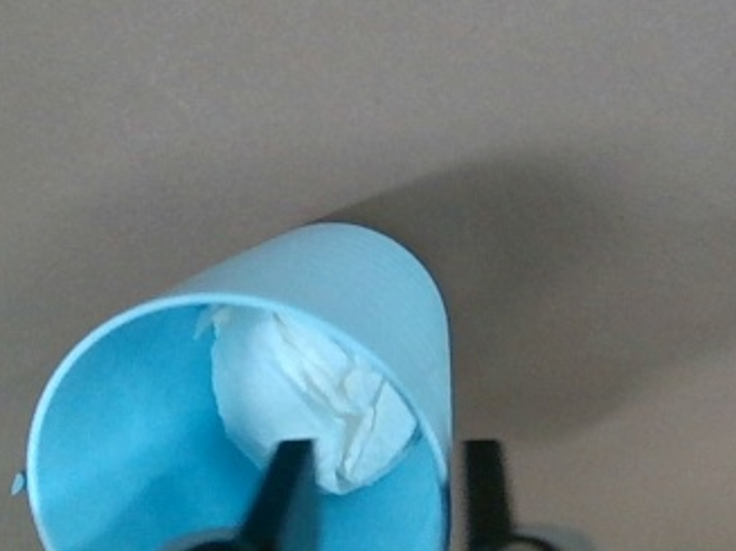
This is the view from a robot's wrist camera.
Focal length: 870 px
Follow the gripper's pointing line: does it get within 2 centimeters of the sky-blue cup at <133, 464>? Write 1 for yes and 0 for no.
0
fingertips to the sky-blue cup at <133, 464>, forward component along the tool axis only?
0.012 meters
